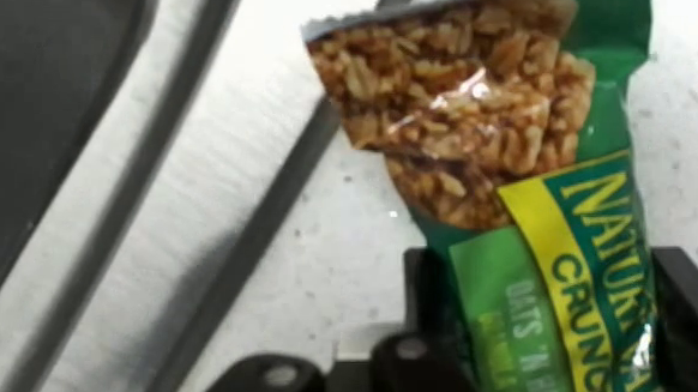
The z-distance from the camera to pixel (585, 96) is 149mm.
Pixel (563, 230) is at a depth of 149mm.
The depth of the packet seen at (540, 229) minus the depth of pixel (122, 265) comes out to -60mm.
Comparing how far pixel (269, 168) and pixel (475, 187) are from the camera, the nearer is pixel (475, 187).
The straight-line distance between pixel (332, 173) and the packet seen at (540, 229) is 67mm.
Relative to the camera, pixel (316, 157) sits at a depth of 203mm.
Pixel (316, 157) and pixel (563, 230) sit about 71mm from each other.
